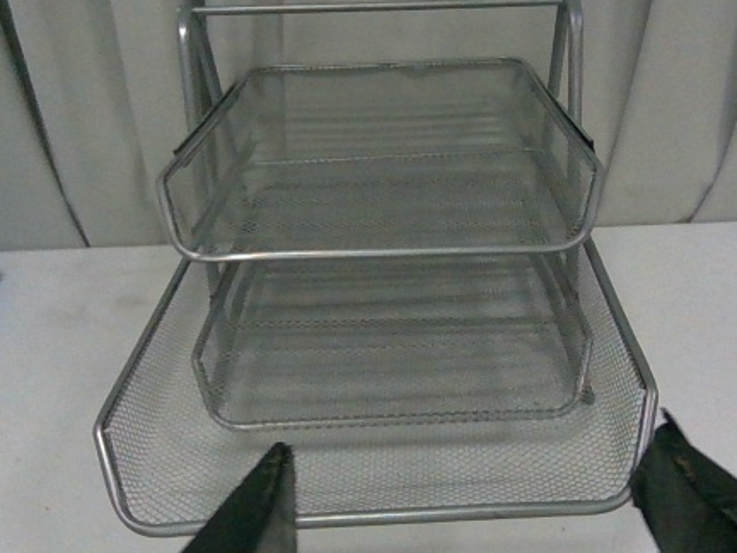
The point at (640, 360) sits 32.6 centimetres from the camera.
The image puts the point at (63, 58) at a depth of 66.2 centimetres.
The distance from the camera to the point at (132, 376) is 35.4 centimetres.
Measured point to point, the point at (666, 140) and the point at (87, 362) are 61.2 centimetres apart.
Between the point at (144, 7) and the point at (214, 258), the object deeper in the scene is the point at (144, 7).
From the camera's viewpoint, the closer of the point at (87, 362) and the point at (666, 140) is the point at (87, 362).
